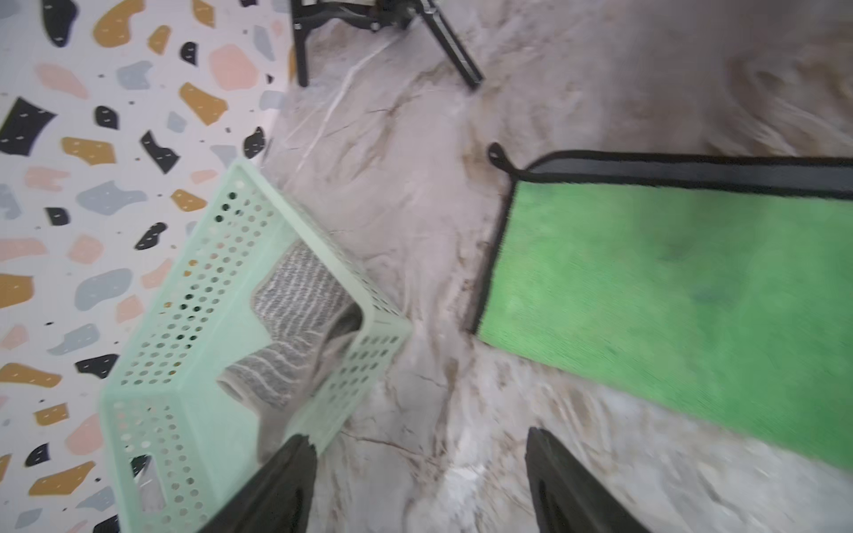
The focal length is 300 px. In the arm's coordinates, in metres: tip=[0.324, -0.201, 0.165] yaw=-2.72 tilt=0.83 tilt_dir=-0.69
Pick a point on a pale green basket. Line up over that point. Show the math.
Pale green basket: pixel (170, 417)
Where the gripper would land: (509, 395)
Error right in the picture ~ -0.420 m
Error up in the picture ~ -0.041 m
Picture right, in the arm's axes = (cos(yaw), sin(yaw)) = (cos(-2.72), sin(-2.72)) = (-0.912, -0.409)
Picture up, in the arm's axes = (-sin(yaw), cos(yaw)) = (0.409, -0.912)
Move = error right * picture right + error up * picture up = -0.420 * (-0.912, -0.409) + (-0.041) * (0.409, -0.912) = (0.366, 0.209) m
Target = tip + move = (0.324, -0.201) + (0.366, 0.209) = (0.690, 0.008) m
Length of the move = sqrt(0.366**2 + 0.209**2) = 0.421 m
Lined up already (within 0.02 m)? 0.421 >= 0.02, so no
